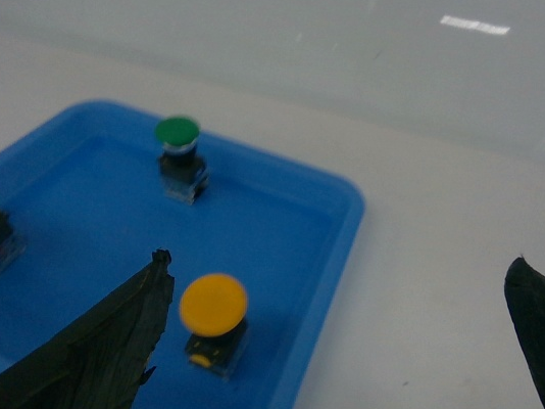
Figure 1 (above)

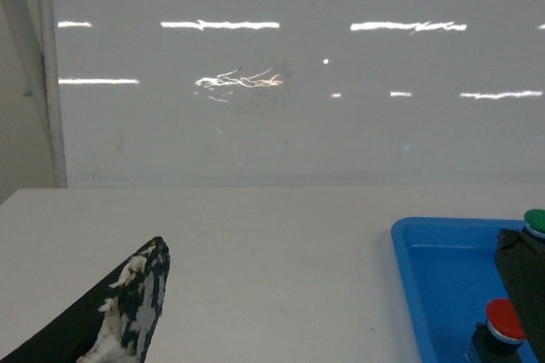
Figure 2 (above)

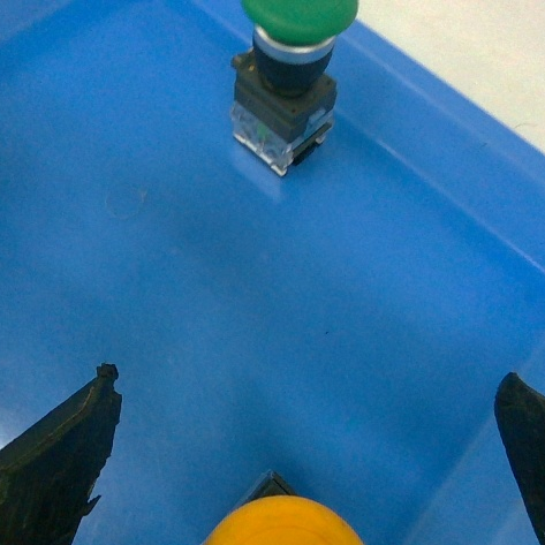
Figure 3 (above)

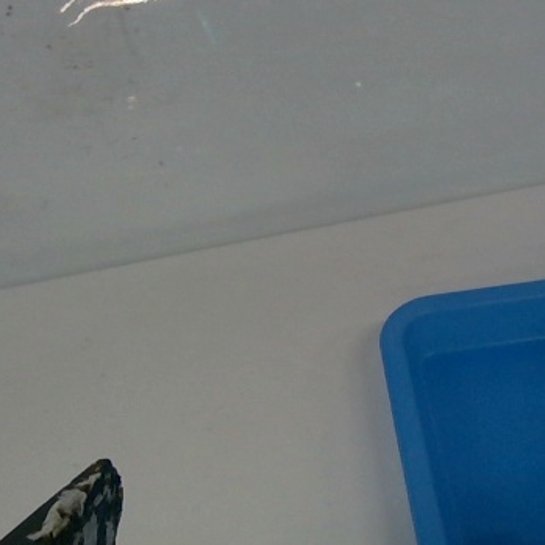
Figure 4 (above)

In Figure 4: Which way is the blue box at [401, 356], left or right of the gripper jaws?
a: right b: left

a

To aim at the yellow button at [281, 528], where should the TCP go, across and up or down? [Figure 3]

Left: 0.006 m, down: 0.016 m.

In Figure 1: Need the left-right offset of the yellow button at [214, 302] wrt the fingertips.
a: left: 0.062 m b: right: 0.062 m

a

